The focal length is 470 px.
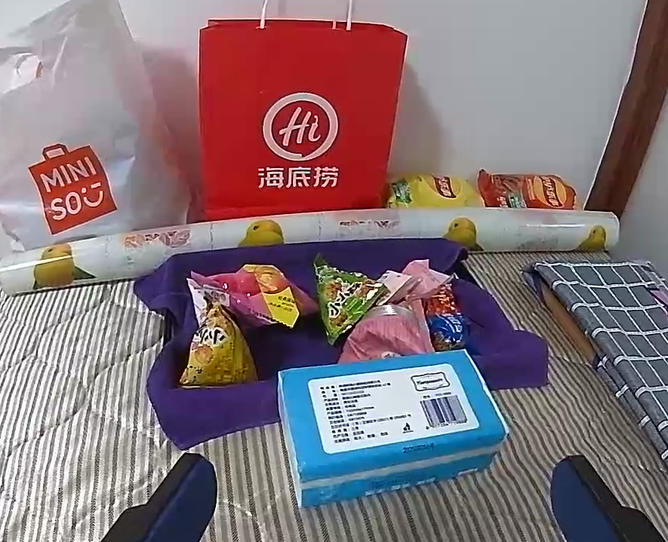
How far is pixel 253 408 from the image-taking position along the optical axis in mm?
352

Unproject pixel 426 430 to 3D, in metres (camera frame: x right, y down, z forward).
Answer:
(0.063, 0.109, 0.301)

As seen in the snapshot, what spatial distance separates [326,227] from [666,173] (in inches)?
23.83

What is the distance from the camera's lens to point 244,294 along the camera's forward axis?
1.357 feet

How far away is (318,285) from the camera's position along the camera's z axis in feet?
1.494

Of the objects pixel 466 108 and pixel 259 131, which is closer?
pixel 259 131

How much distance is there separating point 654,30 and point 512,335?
0.629 meters

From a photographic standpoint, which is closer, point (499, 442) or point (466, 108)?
point (499, 442)

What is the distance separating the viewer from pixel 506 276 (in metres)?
0.582

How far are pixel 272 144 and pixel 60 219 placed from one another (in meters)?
0.262

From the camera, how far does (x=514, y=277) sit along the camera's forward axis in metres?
0.580

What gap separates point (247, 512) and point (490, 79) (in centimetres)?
65.5

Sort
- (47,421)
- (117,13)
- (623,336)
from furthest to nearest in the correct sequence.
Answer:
1. (623,336)
2. (117,13)
3. (47,421)

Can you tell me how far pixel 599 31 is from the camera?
1.981 ft

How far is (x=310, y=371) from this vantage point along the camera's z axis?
34.0 centimetres

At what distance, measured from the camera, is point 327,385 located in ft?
1.078

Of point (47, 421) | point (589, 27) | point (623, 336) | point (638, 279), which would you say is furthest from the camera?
point (589, 27)

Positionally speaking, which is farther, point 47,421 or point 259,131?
point 259,131

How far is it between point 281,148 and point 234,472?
1.172 feet

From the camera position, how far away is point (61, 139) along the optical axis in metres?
0.419

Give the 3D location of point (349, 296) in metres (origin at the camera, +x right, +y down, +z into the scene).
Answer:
(0.015, 0.024, 0.434)

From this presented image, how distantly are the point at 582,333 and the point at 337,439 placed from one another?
1.094 ft

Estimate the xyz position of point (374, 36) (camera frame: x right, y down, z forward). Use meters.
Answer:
(0.038, -0.262, 0.466)
